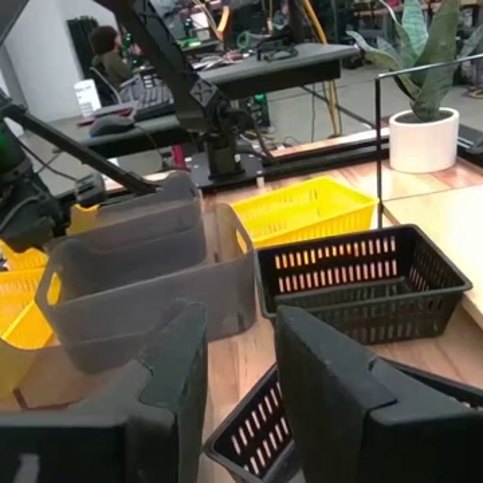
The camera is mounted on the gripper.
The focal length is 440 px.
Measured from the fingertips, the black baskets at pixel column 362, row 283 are 0.35 meters away.
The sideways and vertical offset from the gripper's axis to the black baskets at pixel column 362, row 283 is 0.14 meters to the right and 0.13 meters down.
